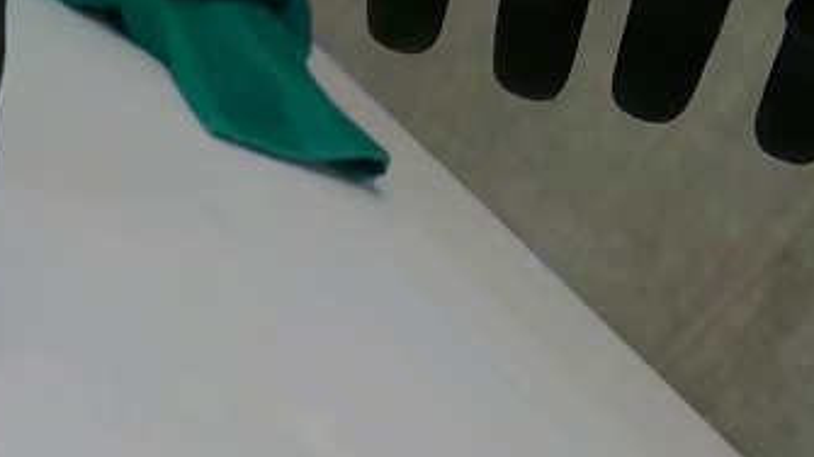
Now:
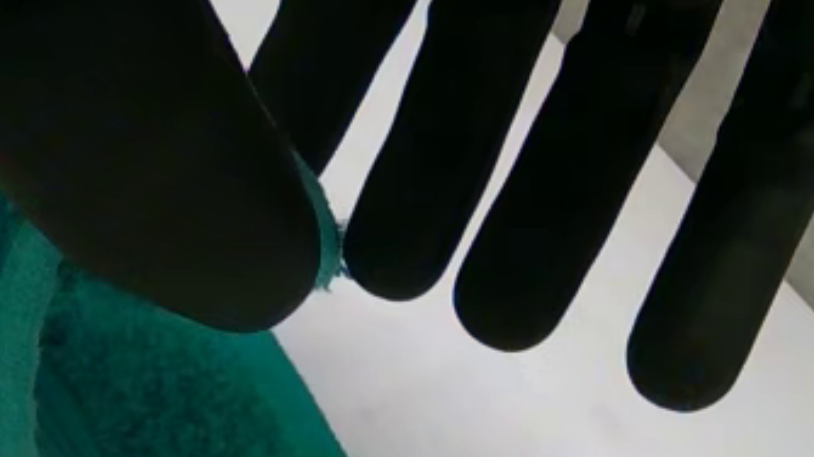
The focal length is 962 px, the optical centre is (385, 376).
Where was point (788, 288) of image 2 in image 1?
out of view
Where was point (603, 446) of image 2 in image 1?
out of view
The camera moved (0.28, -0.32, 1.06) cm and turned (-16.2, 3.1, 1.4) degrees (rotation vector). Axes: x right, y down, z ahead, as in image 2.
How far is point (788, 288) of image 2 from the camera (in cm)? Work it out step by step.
Match in image 1: out of view, so can't triangulate
Estimated depth ≈ 62.1 cm
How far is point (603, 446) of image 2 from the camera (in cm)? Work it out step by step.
Match in image 1: out of view, so can't triangulate
Estimated depth ≈ 32.6 cm
